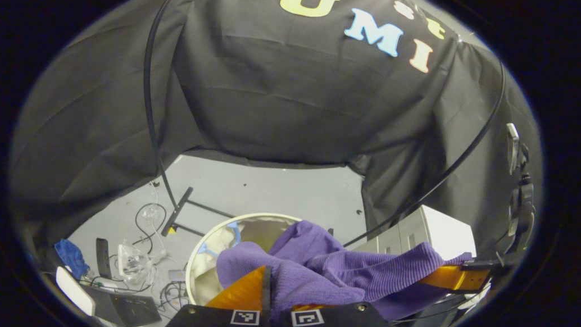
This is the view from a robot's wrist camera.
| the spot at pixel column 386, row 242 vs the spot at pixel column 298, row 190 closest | the spot at pixel column 386, row 242 |
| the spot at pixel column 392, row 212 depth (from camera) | 109.3 cm |
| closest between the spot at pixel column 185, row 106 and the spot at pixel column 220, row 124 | the spot at pixel column 185, row 106 |
